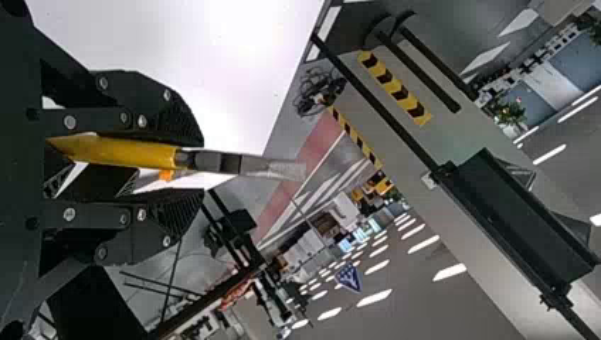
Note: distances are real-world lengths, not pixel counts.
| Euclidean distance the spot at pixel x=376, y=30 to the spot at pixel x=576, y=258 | 1.9m |
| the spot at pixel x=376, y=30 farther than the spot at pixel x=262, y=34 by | 1.9m |
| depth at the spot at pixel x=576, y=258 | 1.4m |
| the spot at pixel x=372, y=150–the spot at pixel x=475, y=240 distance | 1.1m |
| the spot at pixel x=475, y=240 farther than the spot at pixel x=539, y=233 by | 0.9m |
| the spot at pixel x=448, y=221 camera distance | 2.5m |
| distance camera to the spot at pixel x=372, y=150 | 2.8m |
